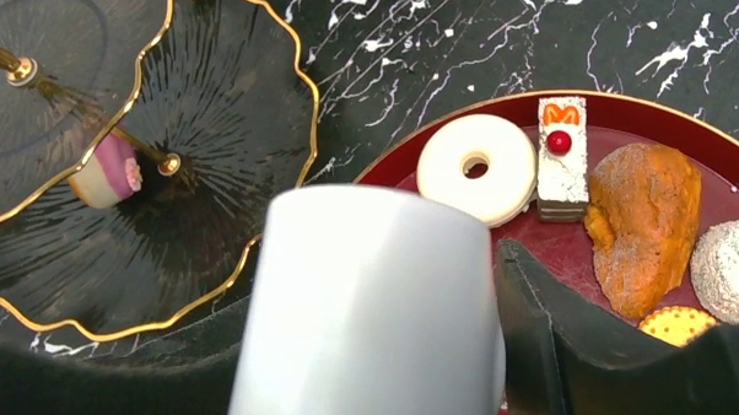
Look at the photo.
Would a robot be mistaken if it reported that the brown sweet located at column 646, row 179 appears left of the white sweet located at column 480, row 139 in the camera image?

yes

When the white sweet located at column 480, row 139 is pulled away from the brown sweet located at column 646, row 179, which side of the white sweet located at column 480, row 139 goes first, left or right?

left

